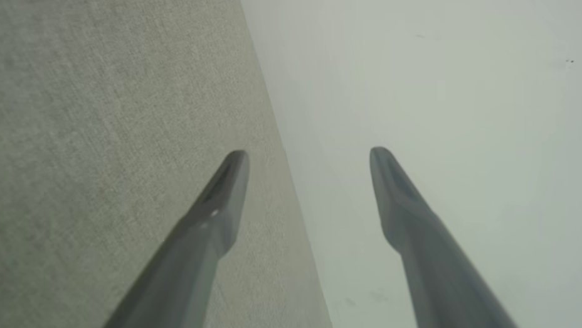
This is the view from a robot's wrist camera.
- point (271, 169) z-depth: 37.1 centimeters
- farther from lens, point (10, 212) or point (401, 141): point (401, 141)
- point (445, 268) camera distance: 6.3 centimeters
